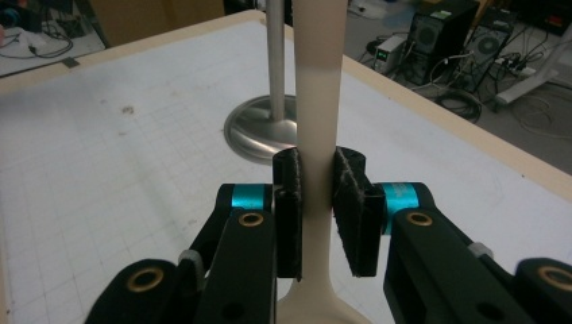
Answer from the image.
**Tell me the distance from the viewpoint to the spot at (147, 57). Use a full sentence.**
The distance from the camera to the spot at (147, 57) is 0.553 m.

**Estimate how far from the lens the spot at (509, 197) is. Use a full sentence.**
Measured from the camera, the spot at (509, 197) is 0.327 m away.

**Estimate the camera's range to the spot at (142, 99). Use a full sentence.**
The scene depth at the spot at (142, 99) is 0.459 m.

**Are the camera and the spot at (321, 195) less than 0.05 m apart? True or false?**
false

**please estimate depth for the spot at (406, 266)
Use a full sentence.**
The range from the camera to the spot at (406, 266) is 0.062 m.

